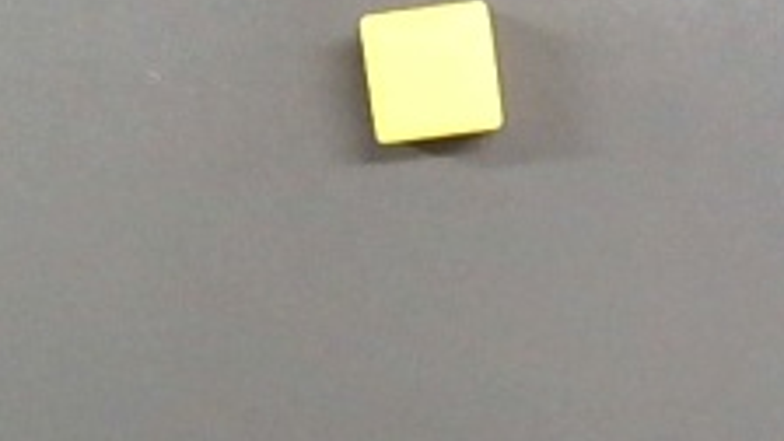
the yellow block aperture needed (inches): 2.0
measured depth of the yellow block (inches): 20.9
